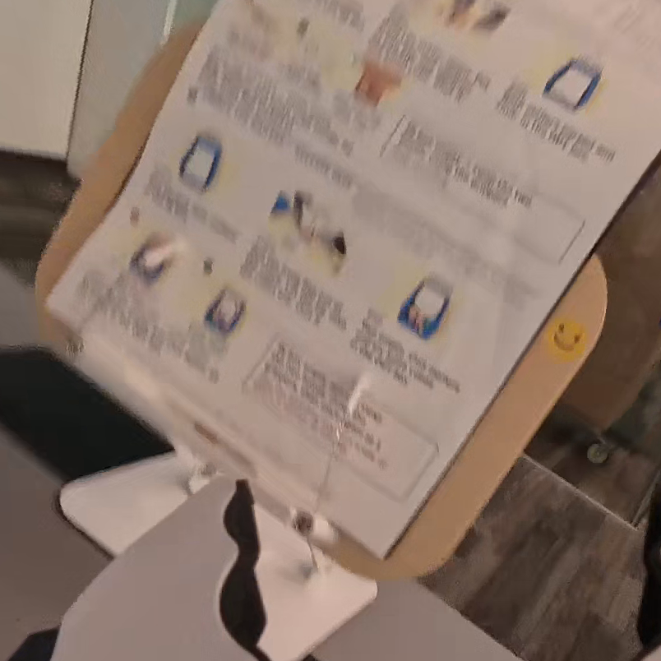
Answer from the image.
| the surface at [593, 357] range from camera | 294.3cm. |
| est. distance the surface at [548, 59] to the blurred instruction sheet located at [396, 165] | 10.5cm. |
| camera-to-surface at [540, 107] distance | 40.8cm. |
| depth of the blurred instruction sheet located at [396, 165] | 42.9cm. |
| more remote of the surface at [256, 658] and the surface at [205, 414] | The surface at [205, 414]. |
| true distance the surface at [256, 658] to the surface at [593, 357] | 310.9cm. |
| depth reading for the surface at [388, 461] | 38.8cm. |
